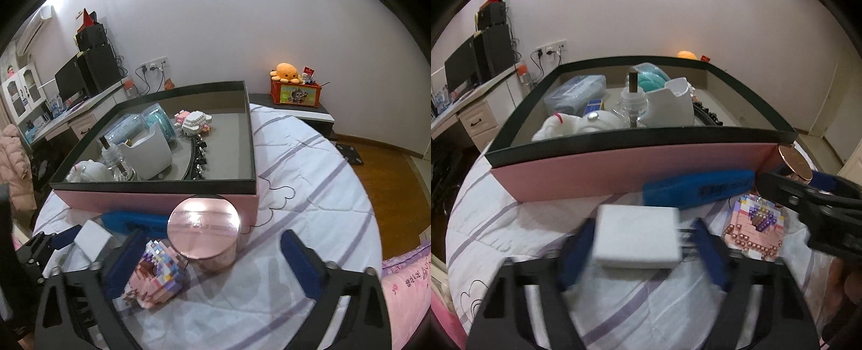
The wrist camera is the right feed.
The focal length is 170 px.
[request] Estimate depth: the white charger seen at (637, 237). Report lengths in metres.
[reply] about 0.092 metres
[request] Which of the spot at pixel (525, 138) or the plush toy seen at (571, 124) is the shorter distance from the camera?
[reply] the plush toy seen at (571, 124)
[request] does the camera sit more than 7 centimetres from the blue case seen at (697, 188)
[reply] yes
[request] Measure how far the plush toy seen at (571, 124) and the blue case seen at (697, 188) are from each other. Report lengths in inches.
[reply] about 4.1 inches
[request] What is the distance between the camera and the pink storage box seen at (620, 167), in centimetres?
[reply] about 10.8 centimetres
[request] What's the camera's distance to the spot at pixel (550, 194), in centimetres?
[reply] about 11.9 centimetres
